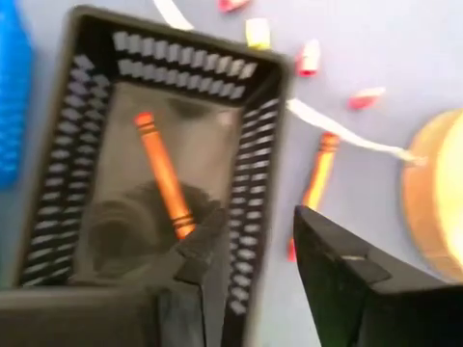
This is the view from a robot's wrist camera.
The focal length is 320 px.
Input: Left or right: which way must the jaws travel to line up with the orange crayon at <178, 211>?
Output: Left
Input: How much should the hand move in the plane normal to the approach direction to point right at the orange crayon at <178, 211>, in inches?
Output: Left by 1.7 inches / down by 1.4 inches
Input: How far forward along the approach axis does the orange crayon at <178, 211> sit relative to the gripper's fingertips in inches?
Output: About 3.0 inches
